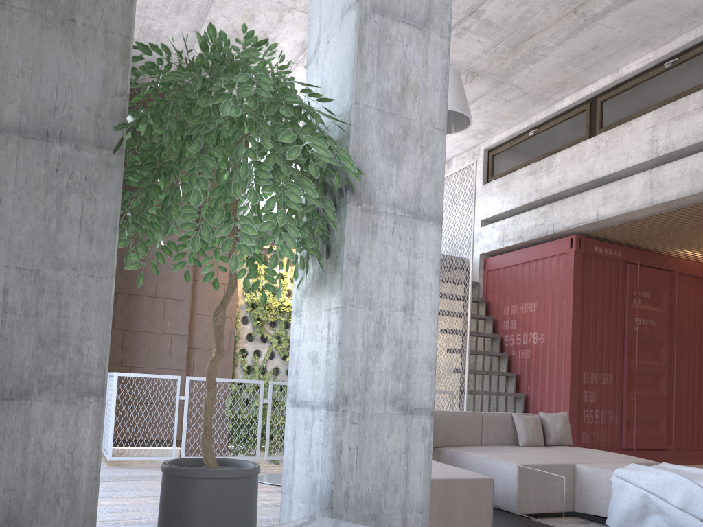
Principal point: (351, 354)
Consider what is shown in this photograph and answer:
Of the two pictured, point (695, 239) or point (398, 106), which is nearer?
point (398, 106)

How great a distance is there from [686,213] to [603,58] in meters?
2.14

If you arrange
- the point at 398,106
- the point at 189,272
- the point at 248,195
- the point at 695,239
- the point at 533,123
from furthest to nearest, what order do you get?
the point at 533,123
the point at 695,239
the point at 189,272
the point at 398,106
the point at 248,195

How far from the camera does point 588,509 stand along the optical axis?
15.9 feet

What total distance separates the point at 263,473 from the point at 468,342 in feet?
11.2

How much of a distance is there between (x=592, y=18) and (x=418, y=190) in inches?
228

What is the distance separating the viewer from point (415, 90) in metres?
2.25

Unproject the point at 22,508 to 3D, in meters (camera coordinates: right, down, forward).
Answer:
(-0.90, 0.42, 1.64)

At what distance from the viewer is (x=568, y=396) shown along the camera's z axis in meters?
8.00

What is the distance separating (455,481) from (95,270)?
9.01 feet

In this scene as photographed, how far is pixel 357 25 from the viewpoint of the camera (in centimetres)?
216

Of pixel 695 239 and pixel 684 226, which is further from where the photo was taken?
pixel 695 239

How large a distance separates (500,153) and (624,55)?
103 inches

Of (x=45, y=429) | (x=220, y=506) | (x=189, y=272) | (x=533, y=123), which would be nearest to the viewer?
(x=45, y=429)

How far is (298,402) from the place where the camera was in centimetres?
239

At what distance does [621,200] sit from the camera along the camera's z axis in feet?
24.1

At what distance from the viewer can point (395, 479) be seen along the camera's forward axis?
2.17 meters

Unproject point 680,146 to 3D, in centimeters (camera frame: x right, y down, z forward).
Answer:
(365, -230, 668)

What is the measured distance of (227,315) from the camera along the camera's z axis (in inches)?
358

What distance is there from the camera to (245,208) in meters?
2.57

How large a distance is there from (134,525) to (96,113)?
2.90 meters

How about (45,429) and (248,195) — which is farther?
(248,195)

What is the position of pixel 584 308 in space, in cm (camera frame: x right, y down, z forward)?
(317, -62, 818)
